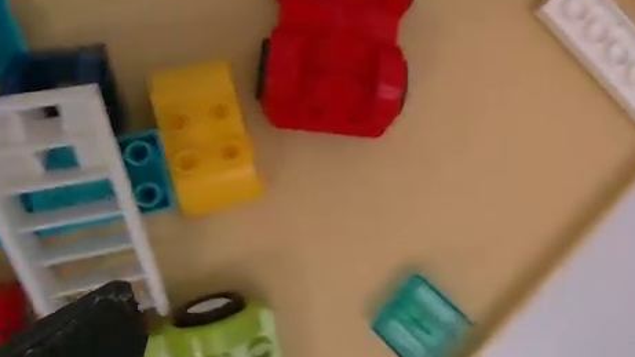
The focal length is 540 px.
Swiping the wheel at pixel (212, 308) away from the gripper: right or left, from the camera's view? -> Left
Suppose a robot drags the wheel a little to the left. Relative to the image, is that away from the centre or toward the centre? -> Away from the centre
